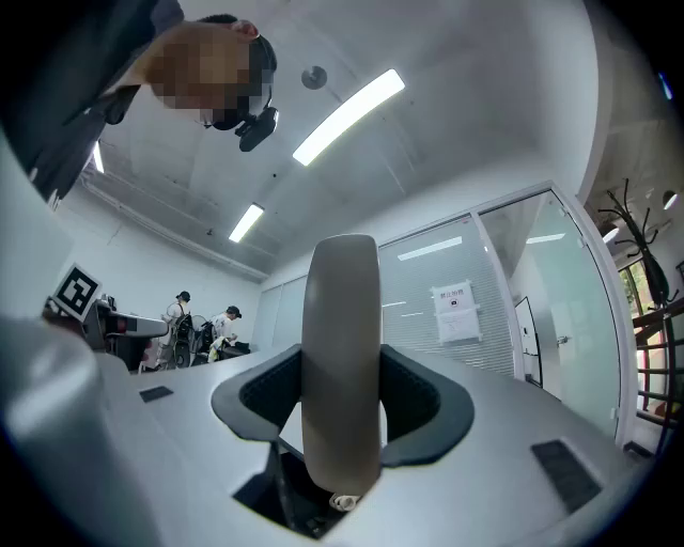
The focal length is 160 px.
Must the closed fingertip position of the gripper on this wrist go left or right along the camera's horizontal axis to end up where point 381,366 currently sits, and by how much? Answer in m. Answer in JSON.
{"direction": "right", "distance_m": 0.029}

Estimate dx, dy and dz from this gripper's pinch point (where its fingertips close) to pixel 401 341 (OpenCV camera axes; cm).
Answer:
(52.6, 58.5, 122.1)

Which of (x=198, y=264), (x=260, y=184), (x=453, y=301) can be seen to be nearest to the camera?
(x=453, y=301)

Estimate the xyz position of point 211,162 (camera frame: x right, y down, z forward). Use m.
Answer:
(-2.222, -1.803, 1.979)

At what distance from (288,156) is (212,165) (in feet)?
4.652

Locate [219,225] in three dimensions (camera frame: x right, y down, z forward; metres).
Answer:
(-2.966, -1.055, 3.284)

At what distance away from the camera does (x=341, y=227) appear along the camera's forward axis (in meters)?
2.567

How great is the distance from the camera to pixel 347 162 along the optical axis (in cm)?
210.7

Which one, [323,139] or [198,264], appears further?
[198,264]

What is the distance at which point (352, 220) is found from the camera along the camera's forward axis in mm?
2440

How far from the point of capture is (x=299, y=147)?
1302 millimetres

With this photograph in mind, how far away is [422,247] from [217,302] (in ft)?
13.578

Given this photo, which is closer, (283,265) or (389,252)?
(389,252)

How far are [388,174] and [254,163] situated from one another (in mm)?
2104

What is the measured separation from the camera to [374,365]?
0.081 meters

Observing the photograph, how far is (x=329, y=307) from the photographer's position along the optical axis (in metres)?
0.088

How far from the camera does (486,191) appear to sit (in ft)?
3.940

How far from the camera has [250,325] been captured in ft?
11.562

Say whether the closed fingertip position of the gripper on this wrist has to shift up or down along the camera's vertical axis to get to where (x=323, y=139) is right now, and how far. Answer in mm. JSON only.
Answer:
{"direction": "up", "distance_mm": 1243}

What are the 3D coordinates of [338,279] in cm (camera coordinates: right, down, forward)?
(-0.3, 0.6, 9.3)

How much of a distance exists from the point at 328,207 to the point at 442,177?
194.7 cm

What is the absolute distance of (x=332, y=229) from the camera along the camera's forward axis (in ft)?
8.867

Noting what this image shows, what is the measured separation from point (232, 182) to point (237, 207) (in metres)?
0.646

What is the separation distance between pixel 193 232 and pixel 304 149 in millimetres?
3395

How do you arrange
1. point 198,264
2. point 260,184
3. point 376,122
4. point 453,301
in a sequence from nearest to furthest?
point 453,301, point 376,122, point 260,184, point 198,264

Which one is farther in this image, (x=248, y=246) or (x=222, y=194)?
(x=248, y=246)

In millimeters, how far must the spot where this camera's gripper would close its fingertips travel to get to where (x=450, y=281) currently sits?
1457
